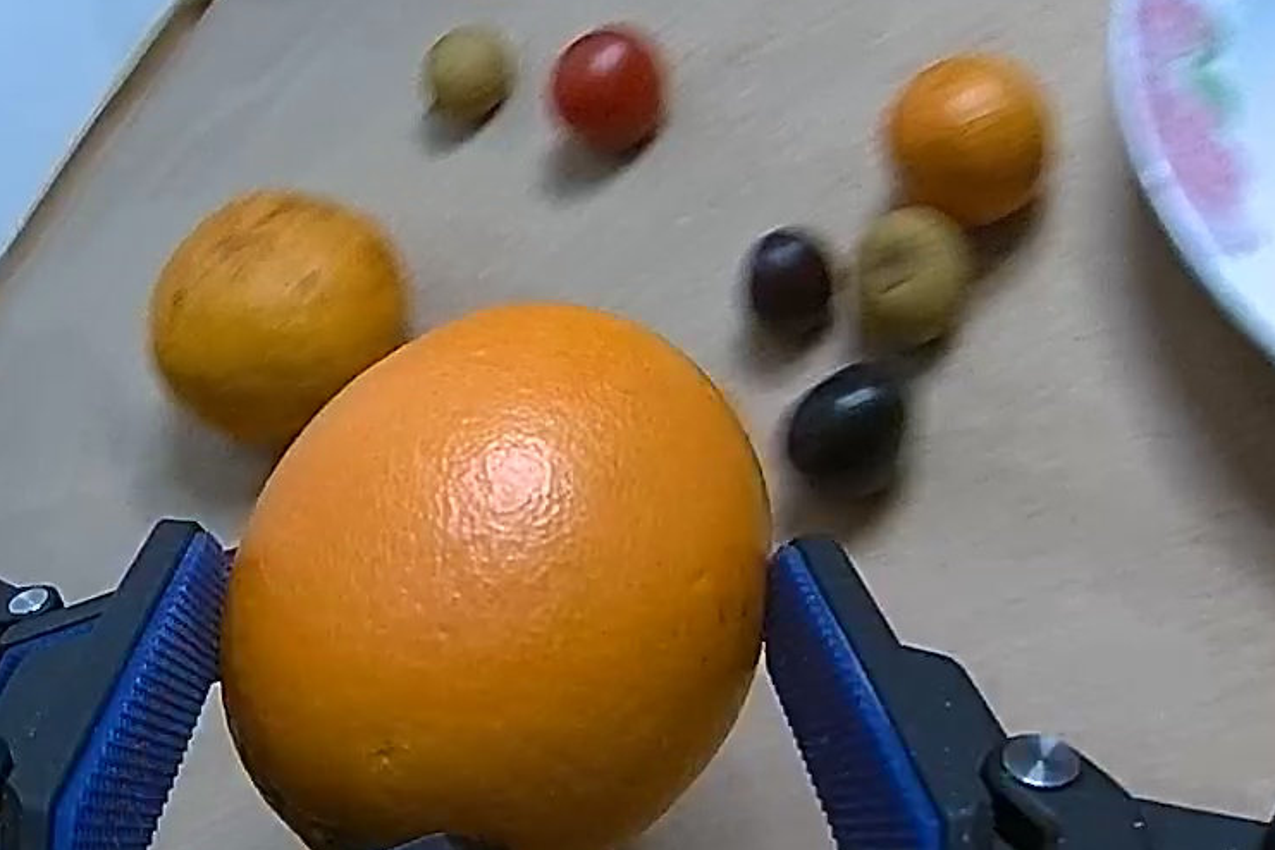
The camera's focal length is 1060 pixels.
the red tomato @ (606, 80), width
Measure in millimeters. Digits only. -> 30
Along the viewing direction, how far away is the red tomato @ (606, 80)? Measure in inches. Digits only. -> 10.7
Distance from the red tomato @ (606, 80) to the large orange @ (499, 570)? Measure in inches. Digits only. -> 7.5
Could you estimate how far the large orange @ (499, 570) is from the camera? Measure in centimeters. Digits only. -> 10.3
